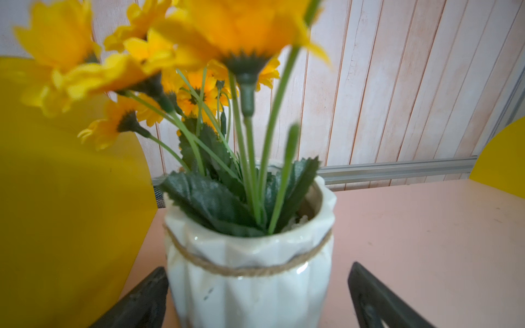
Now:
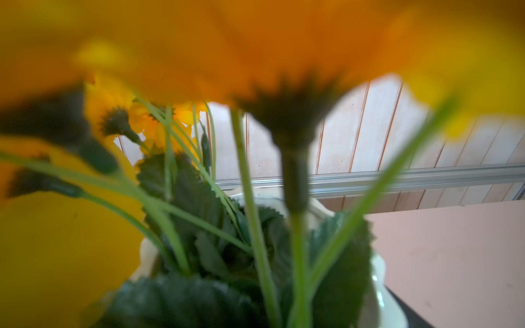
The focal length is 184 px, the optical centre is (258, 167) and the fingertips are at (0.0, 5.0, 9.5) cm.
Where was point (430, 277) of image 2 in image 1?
[375, 228]
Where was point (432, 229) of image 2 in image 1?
[384, 199]
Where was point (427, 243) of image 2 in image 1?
[379, 208]
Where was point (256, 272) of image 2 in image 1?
[244, 191]
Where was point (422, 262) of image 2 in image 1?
[372, 219]
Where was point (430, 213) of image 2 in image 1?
[385, 190]
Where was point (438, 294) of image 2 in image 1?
[378, 237]
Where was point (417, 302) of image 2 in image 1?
[362, 242]
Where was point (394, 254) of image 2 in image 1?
[353, 215]
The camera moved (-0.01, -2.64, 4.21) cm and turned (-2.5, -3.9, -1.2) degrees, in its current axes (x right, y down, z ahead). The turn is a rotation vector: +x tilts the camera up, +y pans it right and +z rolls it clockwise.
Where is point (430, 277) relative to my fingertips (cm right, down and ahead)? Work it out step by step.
Same point in image 1: (375, 228)
Lens distortion: small
With the camera's turn undone = (375, 228) rotated by (2.5, 3.9, 1.2) degrees = (390, 224)
Shift in y = 224 - 277 = -53 px
Pixels from centre = 224 - 167 = 57 px
Depth = (focal length * move down - pixels from centre * move ahead) / shift = (184 * (-2.64) - 57 * 4.21) / (-53) = (-485.76 - 239.97) / (-53) = -725.73 / (-53) = 13.7 cm
Right of the camera ~ 12.9 cm
Down from the camera ~ 7.7 cm
Offset = (right, down, depth) - fingertips = (12.9, 7.7, 13.7) - (0.0, 5.0, 9.5) = (12.9, 2.7, 4.2) cm
If I closed now, would that point be between the fingertips? no
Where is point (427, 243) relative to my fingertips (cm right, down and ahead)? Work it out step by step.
Same point in image 1: (379, 208)
Lens distortion: small
With the camera's turn undone = (379, 208) rotated by (2.5, 3.9, 1.2) degrees = (396, 204)
Shift in y = 204 - 243 = -39 px
Pixels from centre = 204 - 167 = 37 px
Depth = (focal length * move down - pixels from centre * move ahead) / shift = (184 * (-2.64) - 37 * 4.21) / (-39) = (-485.76 - 155.77) / (-39) = -641.53 / (-39) = 16.4 cm
Right of the camera ~ 15.2 cm
Down from the camera ~ 6.4 cm
Offset = (right, down, depth) - fingertips = (15.2, 6.4, 16.4) - (0.0, 5.0, 9.5) = (15.2, 1.4, 6.9) cm
If I closed now, would that point be between the fingertips? no
